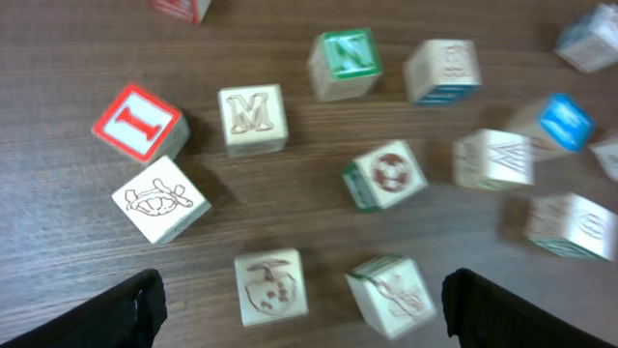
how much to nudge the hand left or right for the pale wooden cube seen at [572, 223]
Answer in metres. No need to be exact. 0.16 metres right
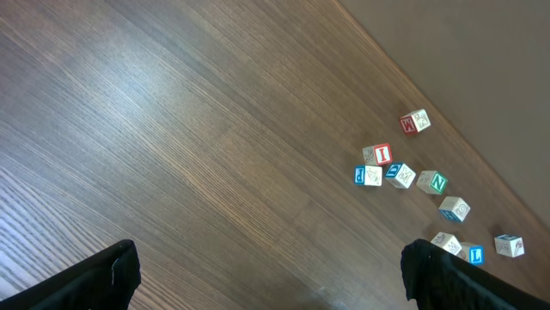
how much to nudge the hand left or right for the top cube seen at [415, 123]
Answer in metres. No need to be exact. 0.23 metres right
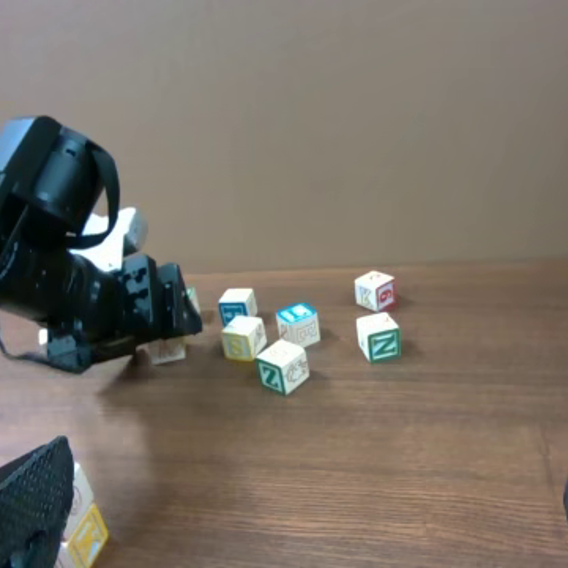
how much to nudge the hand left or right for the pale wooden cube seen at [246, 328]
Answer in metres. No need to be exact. 0.07 metres left
